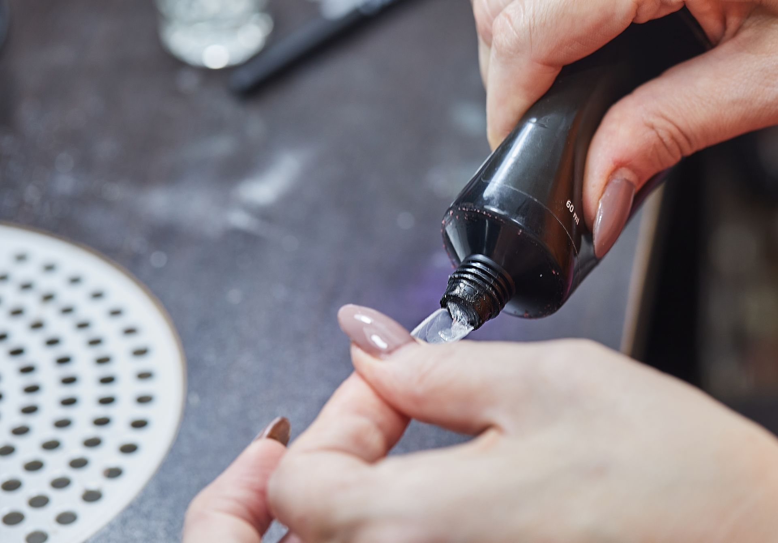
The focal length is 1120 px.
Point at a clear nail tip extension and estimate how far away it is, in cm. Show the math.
Location: (441, 328)
Edge pixels: (413, 329), (472, 327)
Apparent size = √((472 − 413)² + (329 − 327)²) = 59 px
Actual size ≈ 1.4 cm
Depth = focal length × actual size ÷ apparent size = 1120 × 1.4 ÷ 59 = 26.6 cm
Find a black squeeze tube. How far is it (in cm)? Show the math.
Location: (545, 182)
Edge pixels: (461, 318), (678, 11)
Apparent size = √((678 − 461)² + (318 − 11)²) = 376 px
Actual size ≈ 8.6 cm
Depth = focal length × actual size ÷ apparent size = 1120 × 8.6 ÷ 376 = 25.6 cm
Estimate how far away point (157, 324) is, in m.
0.301
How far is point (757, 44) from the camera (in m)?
0.273
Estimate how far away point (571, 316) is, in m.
0.312
